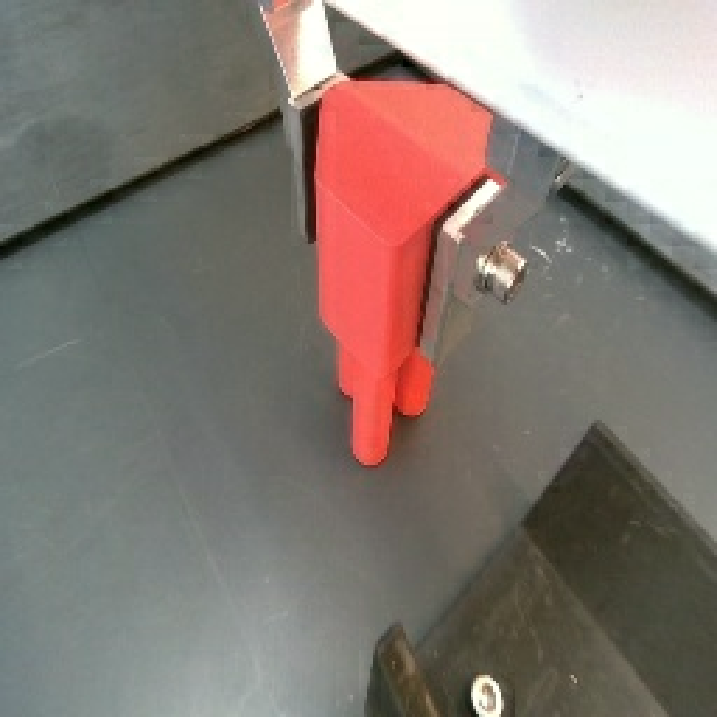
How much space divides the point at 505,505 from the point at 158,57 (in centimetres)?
27.3

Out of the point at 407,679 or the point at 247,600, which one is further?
the point at 247,600

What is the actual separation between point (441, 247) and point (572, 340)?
0.136 m

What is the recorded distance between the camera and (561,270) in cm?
24.2

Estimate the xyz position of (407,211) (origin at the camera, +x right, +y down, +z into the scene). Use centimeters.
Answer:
(1.5, -3.0, 11.7)

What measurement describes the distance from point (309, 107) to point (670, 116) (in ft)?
0.346

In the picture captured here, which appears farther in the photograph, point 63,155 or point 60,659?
point 63,155

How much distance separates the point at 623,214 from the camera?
0.245m

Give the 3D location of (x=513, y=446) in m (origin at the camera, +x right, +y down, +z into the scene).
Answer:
(0.072, 0.028, 0.191)

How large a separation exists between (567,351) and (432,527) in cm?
10.0

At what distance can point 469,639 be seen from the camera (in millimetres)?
149

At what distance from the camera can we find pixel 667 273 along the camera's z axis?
0.789 feet

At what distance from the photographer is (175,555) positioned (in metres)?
0.169

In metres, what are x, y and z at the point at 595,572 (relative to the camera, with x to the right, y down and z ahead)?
(0.086, 0.055, 0.152)

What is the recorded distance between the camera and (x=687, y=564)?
0.137 meters

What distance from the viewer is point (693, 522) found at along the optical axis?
13.8 centimetres

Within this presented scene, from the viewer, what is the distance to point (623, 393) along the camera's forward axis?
0.204 metres

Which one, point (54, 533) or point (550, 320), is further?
point (550, 320)

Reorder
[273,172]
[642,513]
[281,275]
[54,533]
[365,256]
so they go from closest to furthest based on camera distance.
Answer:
[365,256]
[642,513]
[54,533]
[281,275]
[273,172]

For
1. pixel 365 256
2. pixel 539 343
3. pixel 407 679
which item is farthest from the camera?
pixel 539 343

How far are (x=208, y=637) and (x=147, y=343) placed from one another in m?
0.113

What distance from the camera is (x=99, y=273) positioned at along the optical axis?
0.239 metres

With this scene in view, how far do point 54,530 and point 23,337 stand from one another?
88 mm
